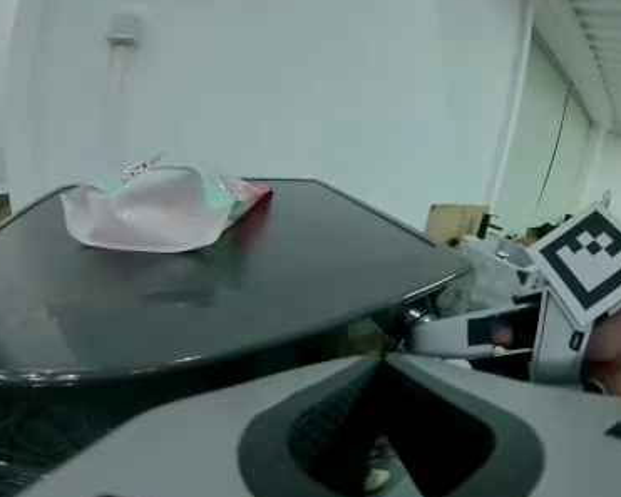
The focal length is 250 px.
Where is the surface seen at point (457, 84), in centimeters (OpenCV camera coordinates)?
(69.4, -82.3, 94.8)

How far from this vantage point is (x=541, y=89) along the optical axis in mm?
1415

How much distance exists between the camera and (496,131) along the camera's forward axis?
1.192 meters

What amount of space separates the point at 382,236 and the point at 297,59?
0.738 meters

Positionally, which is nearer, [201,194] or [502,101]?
[201,194]

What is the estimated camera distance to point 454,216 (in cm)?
129.9

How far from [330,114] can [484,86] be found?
98.7cm

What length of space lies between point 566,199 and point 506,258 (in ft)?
10.283

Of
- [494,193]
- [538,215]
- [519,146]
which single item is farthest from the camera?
[538,215]

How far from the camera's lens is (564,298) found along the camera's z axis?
9.5cm

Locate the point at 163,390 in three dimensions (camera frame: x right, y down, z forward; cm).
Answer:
(-8.6, 8.0, 13.1)

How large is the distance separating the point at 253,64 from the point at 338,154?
17.08 inches

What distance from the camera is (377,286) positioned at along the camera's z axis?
208 millimetres

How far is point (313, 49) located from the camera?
710mm

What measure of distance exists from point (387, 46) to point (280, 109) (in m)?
0.505

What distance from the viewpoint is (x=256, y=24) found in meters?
0.624

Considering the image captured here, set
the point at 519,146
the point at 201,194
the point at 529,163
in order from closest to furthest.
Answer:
the point at 201,194 < the point at 519,146 < the point at 529,163

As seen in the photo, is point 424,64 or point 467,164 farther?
point 467,164

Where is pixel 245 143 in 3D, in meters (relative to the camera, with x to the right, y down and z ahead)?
(-0.221, -0.335, 0.788)

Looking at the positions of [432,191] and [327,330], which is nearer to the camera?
[327,330]

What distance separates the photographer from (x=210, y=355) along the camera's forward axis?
0.458 ft

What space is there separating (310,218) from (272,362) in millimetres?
240

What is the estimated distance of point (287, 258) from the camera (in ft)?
0.815
